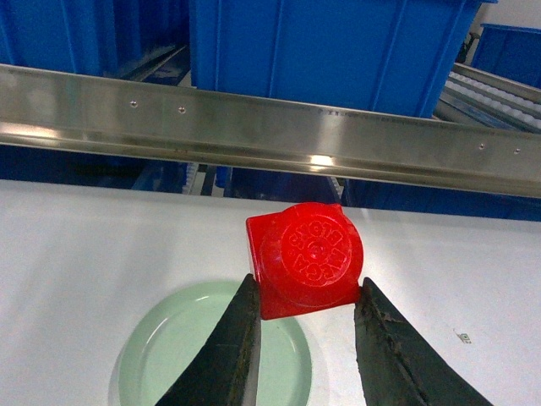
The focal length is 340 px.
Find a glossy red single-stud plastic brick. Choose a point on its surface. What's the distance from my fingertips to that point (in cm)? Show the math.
Where the fingertips would meet: at (306, 285), depth ≈ 10.1 cm
Glossy red single-stud plastic brick: at (307, 245), depth ≈ 9.7 cm
Ahead = object depth - fingertip depth = 9.7 - 10.1 = -0.4 cm
Right of the fingertips ≈ 0.0 cm
Down from the fingertips ≈ -1.2 cm
Distance = √(ahead² + right² + down²) = √((-0.4)² + 0.0² + (-1.2)²) = 1.3 cm
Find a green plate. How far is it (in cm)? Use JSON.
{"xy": [175, 329], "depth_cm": 36.0}
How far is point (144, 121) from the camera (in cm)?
42.1
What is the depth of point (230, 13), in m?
0.370
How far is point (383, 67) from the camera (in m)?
0.413
